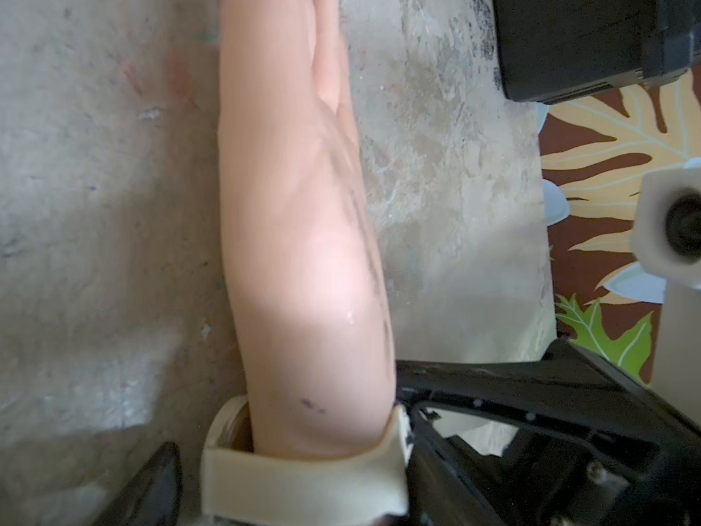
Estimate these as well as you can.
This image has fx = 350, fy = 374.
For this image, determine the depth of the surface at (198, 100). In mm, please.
102 millimetres.
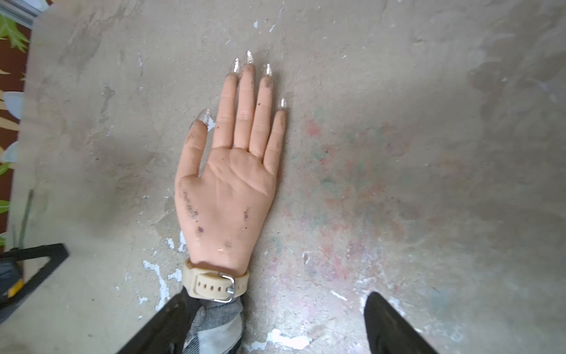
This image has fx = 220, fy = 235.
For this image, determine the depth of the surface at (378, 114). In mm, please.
180 millimetres.
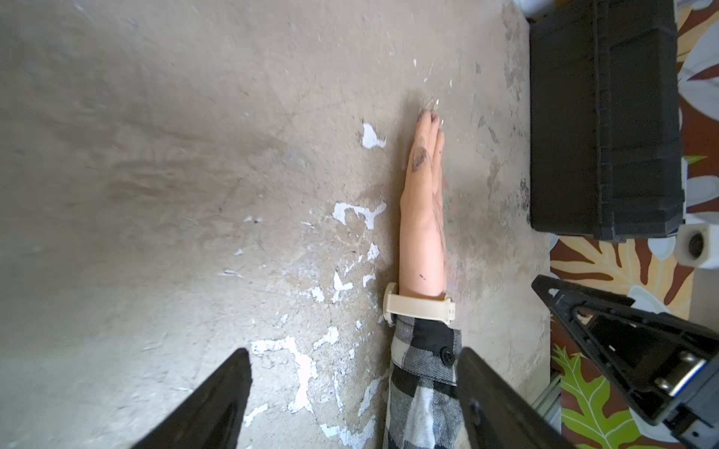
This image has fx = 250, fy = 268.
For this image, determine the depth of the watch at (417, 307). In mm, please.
204 millimetres.
